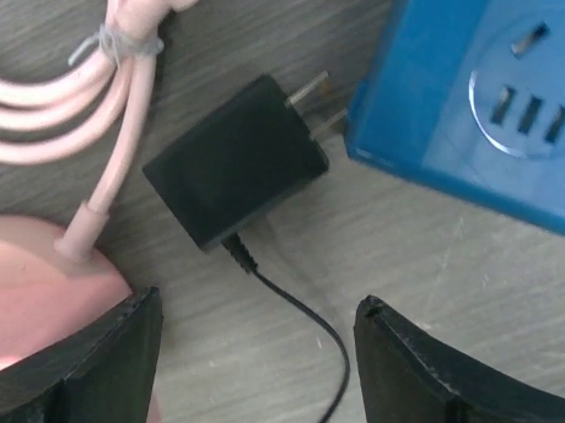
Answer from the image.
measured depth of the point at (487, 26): 0.12 metres.
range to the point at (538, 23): 0.11 metres.
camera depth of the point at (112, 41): 0.16 metres.
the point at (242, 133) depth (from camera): 0.16 metres.
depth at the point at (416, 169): 0.12 metres.
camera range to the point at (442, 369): 0.09 metres.
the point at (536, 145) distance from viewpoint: 0.12 metres.
